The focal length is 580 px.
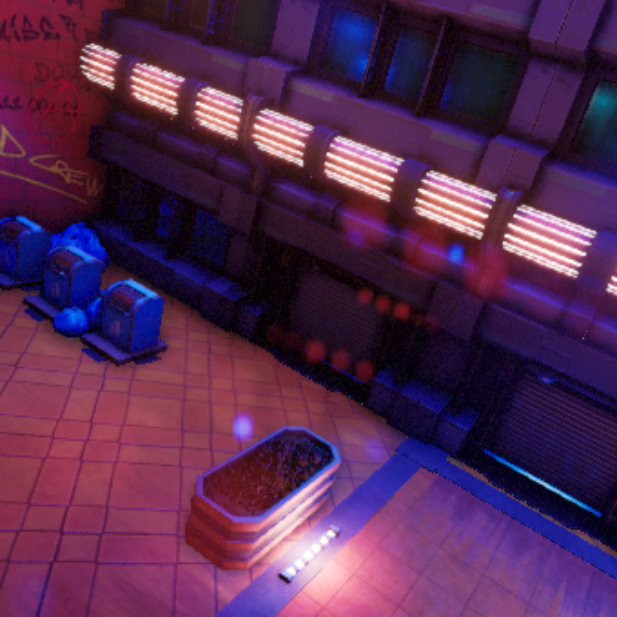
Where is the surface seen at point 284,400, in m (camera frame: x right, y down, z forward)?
(-0.40, 1.74, 10.92)

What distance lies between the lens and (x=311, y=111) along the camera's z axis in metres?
10.9

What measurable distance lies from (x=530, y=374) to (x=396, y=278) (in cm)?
295

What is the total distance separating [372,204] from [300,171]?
5.77ft

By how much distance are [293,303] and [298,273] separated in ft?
2.31

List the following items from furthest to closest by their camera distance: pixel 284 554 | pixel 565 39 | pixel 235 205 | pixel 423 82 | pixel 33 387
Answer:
pixel 235 205 > pixel 423 82 > pixel 33 387 > pixel 565 39 > pixel 284 554

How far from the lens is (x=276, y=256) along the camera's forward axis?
12628 mm

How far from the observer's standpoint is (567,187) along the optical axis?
8.56 m

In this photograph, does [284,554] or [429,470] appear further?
[429,470]

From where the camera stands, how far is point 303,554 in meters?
7.47

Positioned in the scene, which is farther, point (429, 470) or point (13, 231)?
point (13, 231)

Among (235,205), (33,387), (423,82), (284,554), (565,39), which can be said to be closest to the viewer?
(284,554)

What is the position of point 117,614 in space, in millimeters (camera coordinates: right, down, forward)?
(-1990, 3250, 6271)

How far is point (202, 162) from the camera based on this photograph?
12.9m

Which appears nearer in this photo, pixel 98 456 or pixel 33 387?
pixel 98 456

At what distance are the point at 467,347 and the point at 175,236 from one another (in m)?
7.32

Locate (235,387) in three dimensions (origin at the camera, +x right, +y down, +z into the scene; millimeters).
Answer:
(-1303, 1487, 10932)

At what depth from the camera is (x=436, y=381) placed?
10.8 meters

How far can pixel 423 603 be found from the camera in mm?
7240

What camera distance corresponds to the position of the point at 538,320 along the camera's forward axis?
9365 millimetres

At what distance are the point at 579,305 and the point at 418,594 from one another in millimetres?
5080

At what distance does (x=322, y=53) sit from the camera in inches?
442

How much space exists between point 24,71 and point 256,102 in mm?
5151
